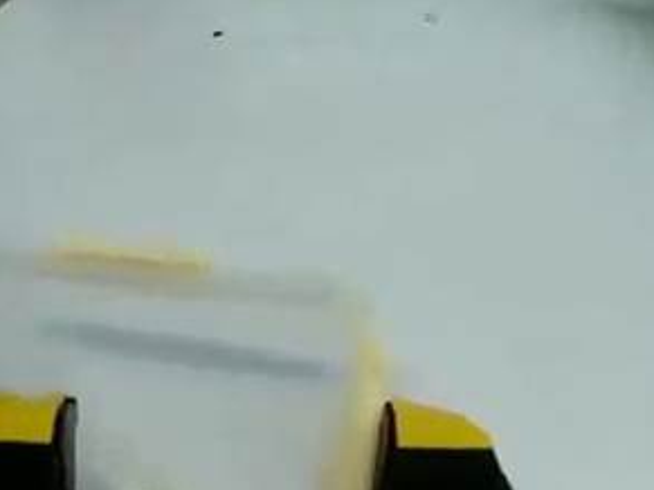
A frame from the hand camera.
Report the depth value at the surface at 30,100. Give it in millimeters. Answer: I'd estimate 392 millimeters.
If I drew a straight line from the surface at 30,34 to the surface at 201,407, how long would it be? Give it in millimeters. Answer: 610 millimeters
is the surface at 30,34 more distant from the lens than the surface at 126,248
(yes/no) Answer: Yes.
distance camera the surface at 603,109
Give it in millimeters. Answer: Close to 315 millimeters.
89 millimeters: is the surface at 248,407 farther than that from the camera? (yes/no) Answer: Yes.
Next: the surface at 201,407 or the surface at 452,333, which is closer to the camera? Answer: The surface at 201,407 is nearer.
